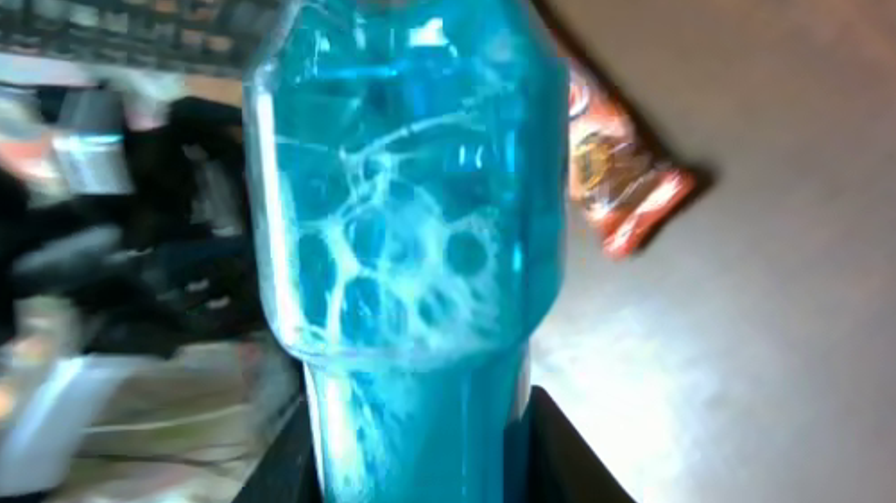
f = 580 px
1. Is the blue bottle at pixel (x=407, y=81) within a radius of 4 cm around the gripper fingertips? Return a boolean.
False
